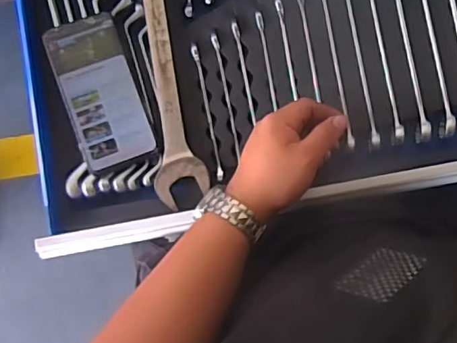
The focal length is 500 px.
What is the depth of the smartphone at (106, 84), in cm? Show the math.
Edge pixels: (76, 21), (125, 163)
Physical size across the line of sight ≈ 16.0 cm
Size in pixels = √((125 − 76)² + (163 − 21)²) = 150 px
Depth = focal length × physical size ÷ size in pixels = 500 × 16.0 ÷ 150 = 53.3 cm
